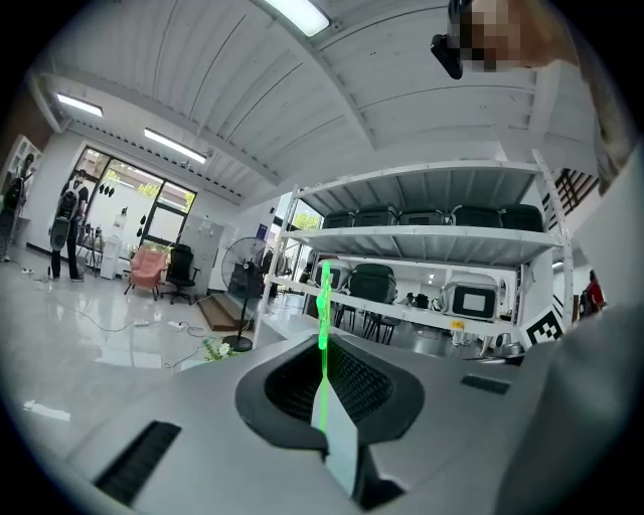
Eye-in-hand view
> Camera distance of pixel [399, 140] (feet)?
4.7 feet
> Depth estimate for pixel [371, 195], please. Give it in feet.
3.9 feet
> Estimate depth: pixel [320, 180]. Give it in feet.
7.1 feet
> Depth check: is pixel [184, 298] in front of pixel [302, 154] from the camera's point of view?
No
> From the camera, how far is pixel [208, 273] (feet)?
10.4 feet
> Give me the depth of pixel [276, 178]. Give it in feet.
9.1 feet
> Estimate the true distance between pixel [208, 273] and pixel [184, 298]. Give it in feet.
2.8 feet
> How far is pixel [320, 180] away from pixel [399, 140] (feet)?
4.0 feet
